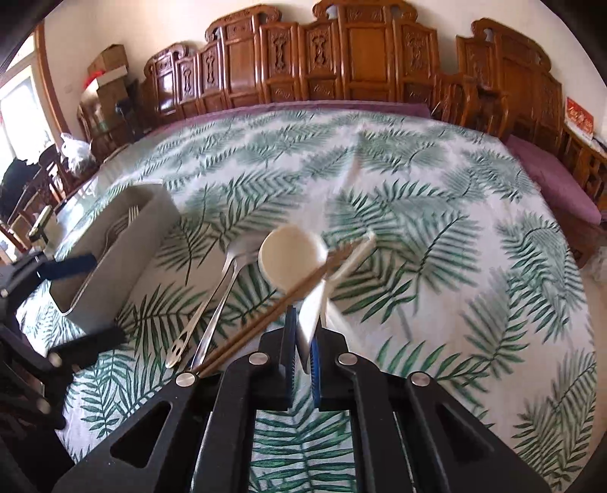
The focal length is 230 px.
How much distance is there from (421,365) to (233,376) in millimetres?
132

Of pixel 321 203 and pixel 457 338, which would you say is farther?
pixel 321 203

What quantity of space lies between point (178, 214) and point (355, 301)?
0.811 feet

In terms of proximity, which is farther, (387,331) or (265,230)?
(265,230)

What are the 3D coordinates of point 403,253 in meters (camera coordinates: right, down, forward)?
(0.093, -0.002, 0.200)

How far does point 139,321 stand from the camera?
0.187 meters

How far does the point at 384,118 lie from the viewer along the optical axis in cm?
43.8

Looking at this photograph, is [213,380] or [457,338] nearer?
[213,380]

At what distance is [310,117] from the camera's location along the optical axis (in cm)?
47.3

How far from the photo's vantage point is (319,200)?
0.863 ft

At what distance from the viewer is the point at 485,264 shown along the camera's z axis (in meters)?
0.177

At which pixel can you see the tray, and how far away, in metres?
[113, 265], 0.186 metres

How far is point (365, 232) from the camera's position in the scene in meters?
0.223

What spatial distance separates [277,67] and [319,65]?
0.755ft

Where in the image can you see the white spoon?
(316,303)

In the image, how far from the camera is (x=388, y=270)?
192 millimetres

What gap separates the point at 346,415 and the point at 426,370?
2.50 inches

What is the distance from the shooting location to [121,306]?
0.200 metres

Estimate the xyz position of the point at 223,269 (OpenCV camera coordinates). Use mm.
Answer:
(-75, 13, 215)
